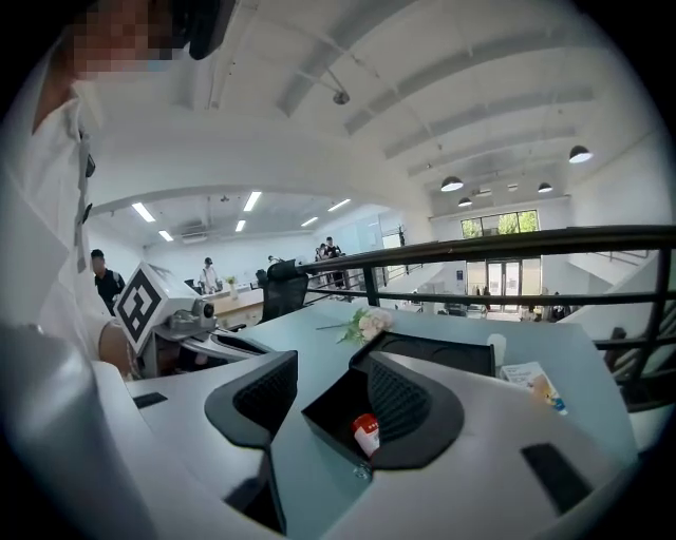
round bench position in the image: round bench not visible
